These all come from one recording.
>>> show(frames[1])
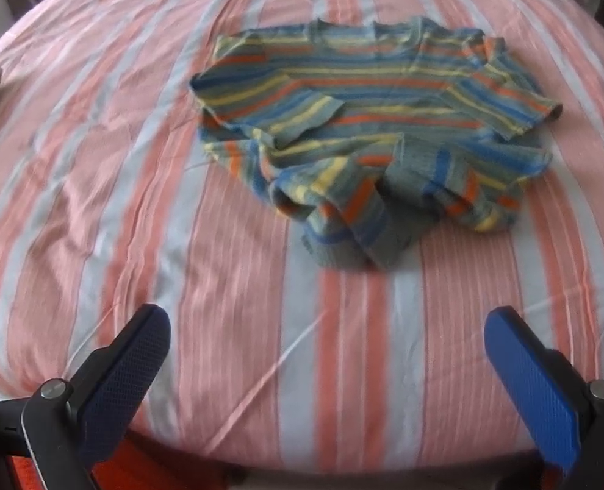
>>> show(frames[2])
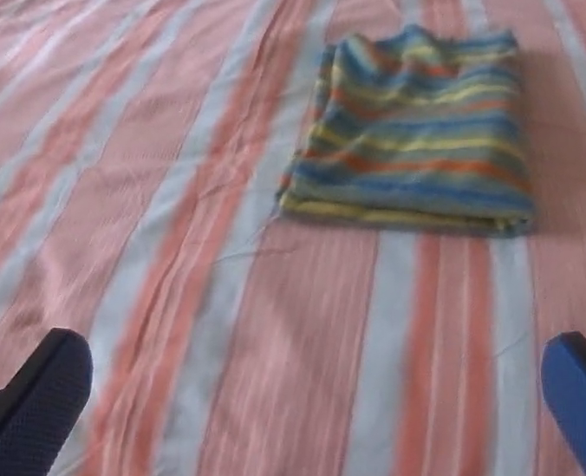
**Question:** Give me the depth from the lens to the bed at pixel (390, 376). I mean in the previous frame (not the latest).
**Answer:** roughly 262 mm

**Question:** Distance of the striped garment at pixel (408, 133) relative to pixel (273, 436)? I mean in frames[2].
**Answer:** roughly 273 mm

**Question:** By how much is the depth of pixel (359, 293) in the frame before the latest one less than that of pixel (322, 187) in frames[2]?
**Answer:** 116 mm

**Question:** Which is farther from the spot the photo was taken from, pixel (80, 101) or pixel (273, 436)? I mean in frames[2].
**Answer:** pixel (80, 101)

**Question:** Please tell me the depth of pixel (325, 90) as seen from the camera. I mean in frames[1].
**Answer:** roughly 415 mm

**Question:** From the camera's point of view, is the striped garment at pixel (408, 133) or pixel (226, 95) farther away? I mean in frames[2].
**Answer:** pixel (226, 95)

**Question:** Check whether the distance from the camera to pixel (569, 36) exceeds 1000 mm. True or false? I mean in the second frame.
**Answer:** false

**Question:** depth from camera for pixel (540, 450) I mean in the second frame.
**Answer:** roughly 258 mm

